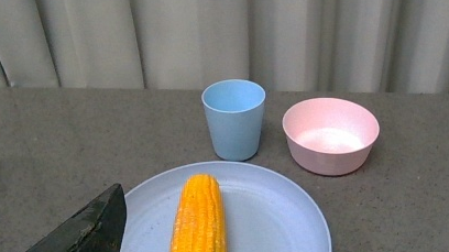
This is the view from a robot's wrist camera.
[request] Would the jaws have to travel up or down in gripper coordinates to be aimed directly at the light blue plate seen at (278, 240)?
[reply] down
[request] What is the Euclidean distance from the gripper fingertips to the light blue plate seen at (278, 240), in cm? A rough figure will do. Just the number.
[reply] 36
